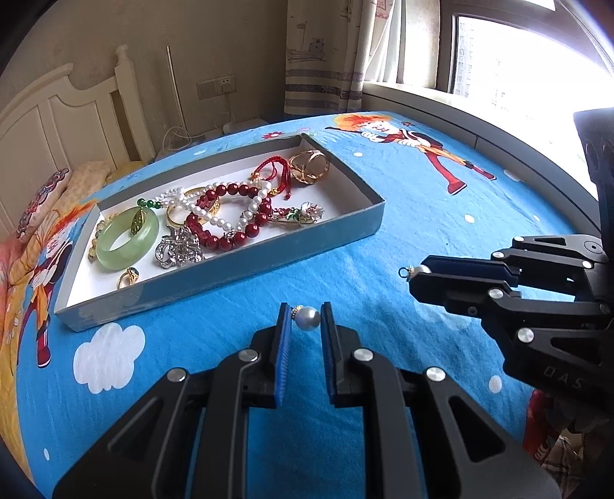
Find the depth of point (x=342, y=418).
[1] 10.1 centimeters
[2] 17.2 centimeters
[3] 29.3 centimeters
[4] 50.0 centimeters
1
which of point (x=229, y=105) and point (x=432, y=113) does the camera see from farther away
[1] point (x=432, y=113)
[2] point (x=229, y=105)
2
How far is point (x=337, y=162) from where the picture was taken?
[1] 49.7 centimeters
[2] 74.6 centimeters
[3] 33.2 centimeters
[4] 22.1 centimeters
4
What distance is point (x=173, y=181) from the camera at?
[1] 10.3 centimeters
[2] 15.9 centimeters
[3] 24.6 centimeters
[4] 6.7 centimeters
3
